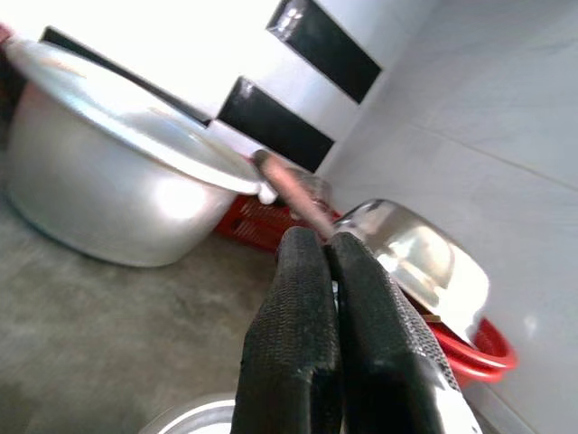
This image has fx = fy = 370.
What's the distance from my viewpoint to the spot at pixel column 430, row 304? The spot at pixel column 430, row 304 lies at roughly 34.0 centimeters from the camera.
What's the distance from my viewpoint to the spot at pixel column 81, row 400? The spot at pixel column 81, row 400 lies at roughly 19.8 centimeters from the camera.
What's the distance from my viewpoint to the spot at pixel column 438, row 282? The spot at pixel column 438, row 282 lies at roughly 35.9 centimeters from the camera.
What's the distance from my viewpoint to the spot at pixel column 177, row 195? The spot at pixel column 177, row 195 lies at roughly 28.8 centimeters from the camera.
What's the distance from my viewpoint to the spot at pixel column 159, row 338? The spot at pixel column 159, row 338 lies at roughly 27.4 centimeters from the camera.
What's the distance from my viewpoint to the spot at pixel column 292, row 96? The spot at pixel column 292, row 96 lies at roughly 74.1 centimeters from the camera.
